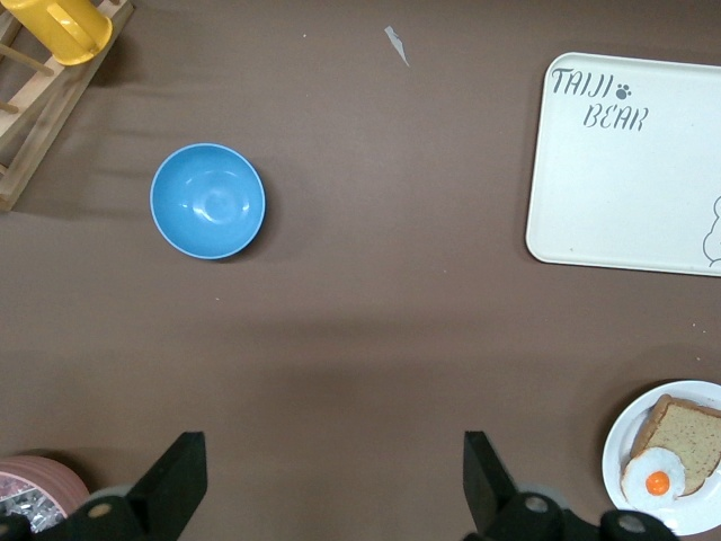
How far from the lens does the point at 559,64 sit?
21.55 inches

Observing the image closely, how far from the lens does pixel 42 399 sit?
0.585 meters

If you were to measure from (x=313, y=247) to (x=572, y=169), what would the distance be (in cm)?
35.1

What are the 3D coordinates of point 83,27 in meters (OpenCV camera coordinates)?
(-0.319, -0.282, 0.493)

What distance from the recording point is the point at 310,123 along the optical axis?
55.1 cm

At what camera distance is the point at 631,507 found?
592 mm

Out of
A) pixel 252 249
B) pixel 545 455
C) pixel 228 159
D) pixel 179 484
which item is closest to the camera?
pixel 179 484

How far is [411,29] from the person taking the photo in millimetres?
541

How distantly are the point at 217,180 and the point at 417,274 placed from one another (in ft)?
0.926

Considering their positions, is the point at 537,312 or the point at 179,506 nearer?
the point at 179,506

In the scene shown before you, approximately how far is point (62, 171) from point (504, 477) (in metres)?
0.635

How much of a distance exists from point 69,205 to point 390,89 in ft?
1.435

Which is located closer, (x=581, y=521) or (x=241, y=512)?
(x=581, y=521)

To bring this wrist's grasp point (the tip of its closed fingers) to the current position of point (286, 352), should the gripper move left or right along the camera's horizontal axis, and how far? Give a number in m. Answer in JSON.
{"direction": "left", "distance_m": 0.093}

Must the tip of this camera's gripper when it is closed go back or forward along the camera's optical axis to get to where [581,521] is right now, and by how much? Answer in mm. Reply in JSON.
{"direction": "back", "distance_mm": 57}

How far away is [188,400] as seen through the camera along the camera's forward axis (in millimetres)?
588

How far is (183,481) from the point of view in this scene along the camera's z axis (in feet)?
0.431

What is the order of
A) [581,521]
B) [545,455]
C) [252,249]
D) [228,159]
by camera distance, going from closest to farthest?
[581,521] → [228,159] → [252,249] → [545,455]

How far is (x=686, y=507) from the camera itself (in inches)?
23.20

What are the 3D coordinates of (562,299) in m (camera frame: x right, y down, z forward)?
(0.265, 0.032, 0.581)

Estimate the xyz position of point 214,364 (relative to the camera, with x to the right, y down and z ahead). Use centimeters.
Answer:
(-20.0, 11.9, 58.3)

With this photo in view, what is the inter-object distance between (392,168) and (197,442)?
1.529ft

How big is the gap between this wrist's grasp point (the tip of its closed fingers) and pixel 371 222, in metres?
0.423

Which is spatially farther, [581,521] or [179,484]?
[179,484]

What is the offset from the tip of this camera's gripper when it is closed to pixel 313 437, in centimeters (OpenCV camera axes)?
(-5.8, 16.0, 43.1)

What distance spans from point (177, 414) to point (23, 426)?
0.210 metres

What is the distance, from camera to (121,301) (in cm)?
57.1
